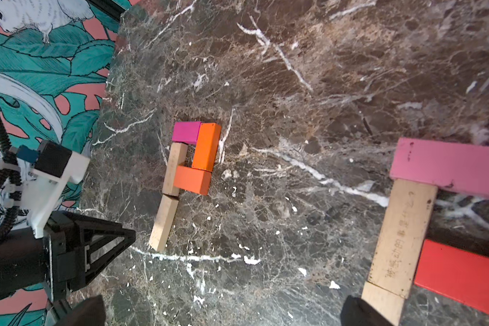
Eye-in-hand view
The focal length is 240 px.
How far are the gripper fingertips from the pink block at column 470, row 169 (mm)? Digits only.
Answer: 178
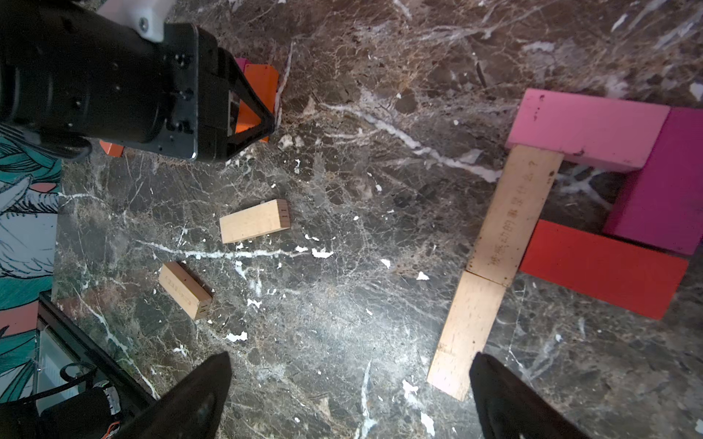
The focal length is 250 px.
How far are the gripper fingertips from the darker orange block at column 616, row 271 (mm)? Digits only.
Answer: 141
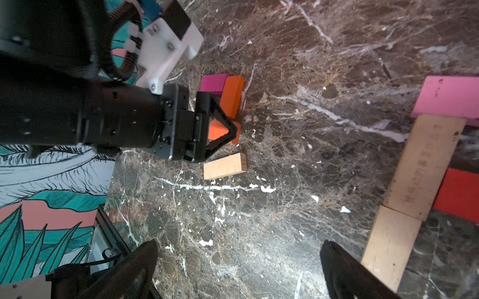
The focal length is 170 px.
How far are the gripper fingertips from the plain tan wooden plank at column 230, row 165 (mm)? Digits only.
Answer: 152
